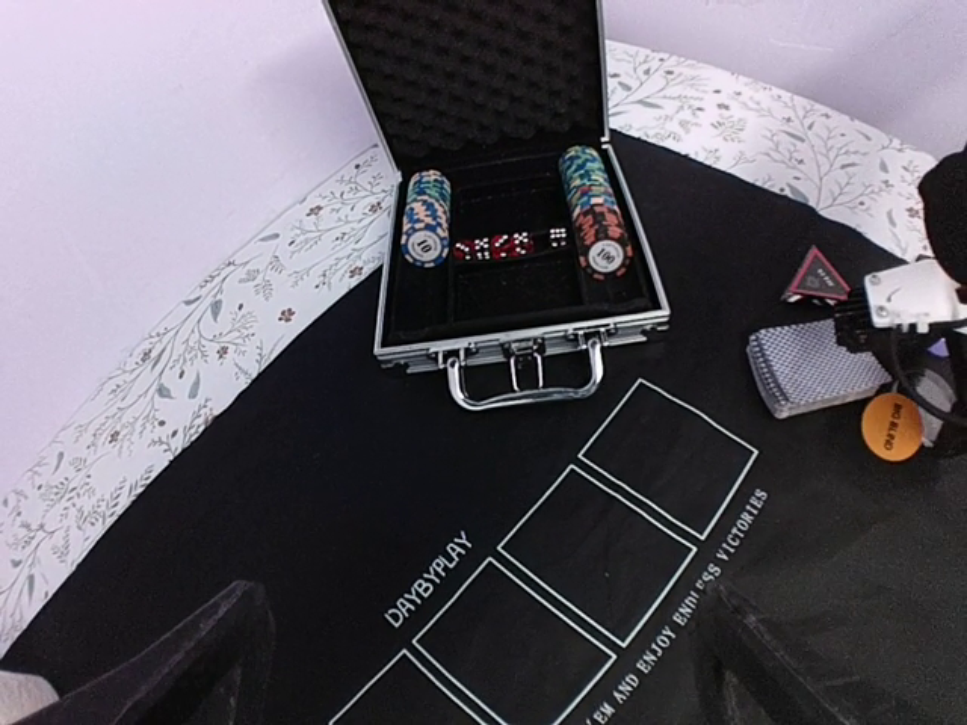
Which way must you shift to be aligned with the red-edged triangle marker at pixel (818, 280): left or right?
Easy: right.
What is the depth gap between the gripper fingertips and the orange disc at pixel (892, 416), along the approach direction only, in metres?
The orange disc at pixel (892, 416) is 0.165 metres ahead.
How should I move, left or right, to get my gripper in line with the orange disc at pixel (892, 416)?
Looks like right.
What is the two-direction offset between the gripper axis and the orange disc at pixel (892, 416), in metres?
In the gripper's own frame, pointing the fingers straight at the orange disc at pixel (892, 416) calls for a shift of 0.278 metres right and 0.065 metres down.
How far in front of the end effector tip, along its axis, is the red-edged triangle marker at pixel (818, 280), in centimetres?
Roughly 27.3 centimetres.
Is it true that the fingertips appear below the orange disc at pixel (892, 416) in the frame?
Yes.
